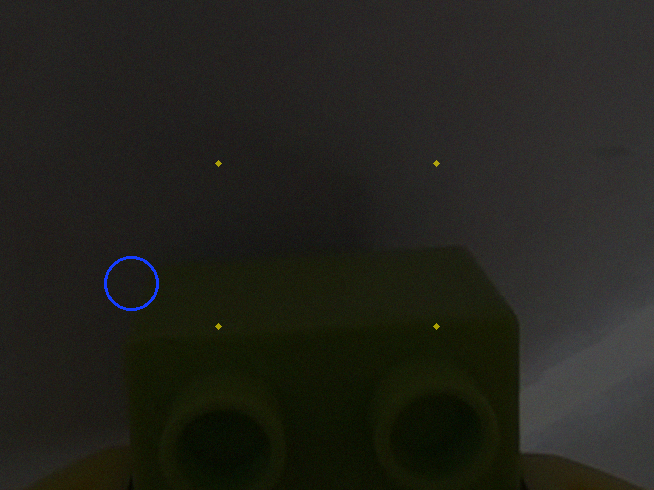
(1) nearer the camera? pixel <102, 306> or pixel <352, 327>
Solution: pixel <352, 327>
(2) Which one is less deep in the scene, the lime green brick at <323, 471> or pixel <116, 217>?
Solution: lime green brick at <323, 471>
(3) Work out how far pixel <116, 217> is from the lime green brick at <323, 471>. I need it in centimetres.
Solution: 3.9
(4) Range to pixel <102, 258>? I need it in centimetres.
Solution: 10.2
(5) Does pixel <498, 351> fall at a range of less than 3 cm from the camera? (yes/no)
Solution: no
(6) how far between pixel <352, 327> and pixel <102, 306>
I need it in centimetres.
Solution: 4.0
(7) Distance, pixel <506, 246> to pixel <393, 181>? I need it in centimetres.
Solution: 1.6
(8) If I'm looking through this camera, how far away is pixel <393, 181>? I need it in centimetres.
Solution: 10.4
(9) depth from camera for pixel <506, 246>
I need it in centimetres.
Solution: 10.9
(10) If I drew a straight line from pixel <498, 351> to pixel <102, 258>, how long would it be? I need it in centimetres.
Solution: 4.7
